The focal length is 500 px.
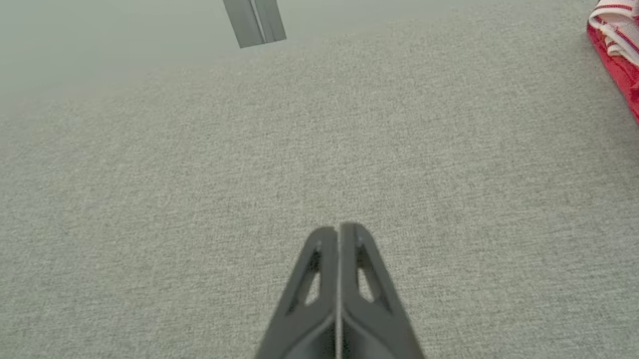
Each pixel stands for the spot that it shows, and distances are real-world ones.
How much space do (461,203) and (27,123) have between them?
0.364m

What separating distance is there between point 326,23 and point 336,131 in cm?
48.7

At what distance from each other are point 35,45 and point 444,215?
783 mm

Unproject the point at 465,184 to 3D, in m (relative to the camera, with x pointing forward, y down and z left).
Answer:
(0.244, 0.002, -0.071)

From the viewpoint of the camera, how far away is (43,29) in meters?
0.768

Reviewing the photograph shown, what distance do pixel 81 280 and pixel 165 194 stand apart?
0.065 m

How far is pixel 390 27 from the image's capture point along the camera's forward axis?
0.423 m

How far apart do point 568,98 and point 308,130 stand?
149mm

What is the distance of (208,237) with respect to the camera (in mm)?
252

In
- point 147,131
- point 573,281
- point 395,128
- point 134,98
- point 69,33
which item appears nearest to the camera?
point 573,281

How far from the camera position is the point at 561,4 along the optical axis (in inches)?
15.36

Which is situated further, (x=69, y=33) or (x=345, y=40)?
(x=69, y=33)

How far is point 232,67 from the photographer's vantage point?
0.420 meters

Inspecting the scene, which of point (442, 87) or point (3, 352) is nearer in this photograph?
point (3, 352)

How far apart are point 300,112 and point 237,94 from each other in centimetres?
6.7

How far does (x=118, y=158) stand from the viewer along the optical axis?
1.081 feet

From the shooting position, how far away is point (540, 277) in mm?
197

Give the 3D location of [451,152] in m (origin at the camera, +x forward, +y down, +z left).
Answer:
(0.263, -0.014, -0.069)

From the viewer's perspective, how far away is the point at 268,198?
10.43 inches

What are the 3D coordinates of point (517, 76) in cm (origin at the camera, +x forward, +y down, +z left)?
(30.9, -6.3, -12.2)

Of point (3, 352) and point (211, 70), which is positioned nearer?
point (3, 352)

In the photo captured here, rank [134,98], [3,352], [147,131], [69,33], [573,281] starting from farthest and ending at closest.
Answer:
[69,33]
[134,98]
[147,131]
[3,352]
[573,281]

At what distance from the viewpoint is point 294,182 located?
0.271m
